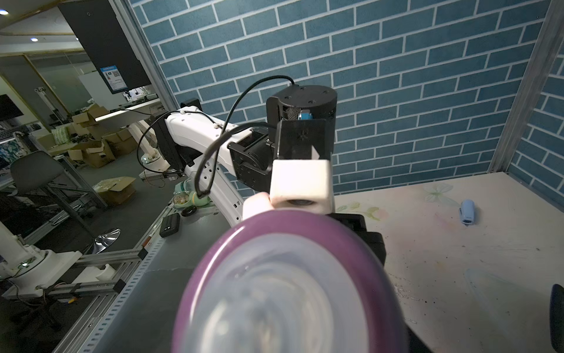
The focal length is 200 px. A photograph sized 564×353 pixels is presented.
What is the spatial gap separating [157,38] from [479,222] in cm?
97.8

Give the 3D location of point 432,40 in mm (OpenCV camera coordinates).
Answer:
(377, -340, 507)

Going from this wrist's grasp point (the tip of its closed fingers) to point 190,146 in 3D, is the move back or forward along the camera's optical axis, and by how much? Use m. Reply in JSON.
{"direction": "forward", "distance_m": 0.280}

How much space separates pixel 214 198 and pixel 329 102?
324 mm

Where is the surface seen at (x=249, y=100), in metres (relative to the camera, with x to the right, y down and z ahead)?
(-0.110, -0.238, 0.617)

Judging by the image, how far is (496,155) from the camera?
2.112ft

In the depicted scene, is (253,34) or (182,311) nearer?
(182,311)

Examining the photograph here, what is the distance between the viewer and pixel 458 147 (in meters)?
0.646

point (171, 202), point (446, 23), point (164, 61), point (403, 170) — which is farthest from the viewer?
point (171, 202)

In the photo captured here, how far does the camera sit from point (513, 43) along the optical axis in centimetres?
49.9

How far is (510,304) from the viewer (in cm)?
37.6

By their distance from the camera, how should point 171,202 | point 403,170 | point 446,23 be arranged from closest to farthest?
point 446,23, point 403,170, point 171,202

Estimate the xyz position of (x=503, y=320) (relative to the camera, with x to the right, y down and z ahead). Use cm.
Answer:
(39.9, 23.3, 36.0)

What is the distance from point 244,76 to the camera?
58.0cm

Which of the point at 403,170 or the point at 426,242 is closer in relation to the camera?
the point at 426,242

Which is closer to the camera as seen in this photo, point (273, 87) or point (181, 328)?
point (181, 328)

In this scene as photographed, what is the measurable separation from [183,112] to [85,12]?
1.725 ft

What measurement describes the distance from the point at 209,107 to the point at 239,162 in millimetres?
423

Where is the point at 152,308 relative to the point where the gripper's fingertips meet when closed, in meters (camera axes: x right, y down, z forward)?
(-0.353, 0.261, 0.431)

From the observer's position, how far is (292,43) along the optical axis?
0.528 m

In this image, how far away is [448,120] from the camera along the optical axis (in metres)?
0.604

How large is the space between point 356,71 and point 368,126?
16.0cm

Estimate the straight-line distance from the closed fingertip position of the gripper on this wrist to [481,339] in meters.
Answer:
0.475

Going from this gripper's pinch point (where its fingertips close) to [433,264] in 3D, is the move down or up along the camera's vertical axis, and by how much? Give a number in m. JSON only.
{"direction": "down", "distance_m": 0.126}

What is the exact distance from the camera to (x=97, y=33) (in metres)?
0.590

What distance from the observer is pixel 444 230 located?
52.0cm

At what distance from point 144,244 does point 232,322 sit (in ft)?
2.773
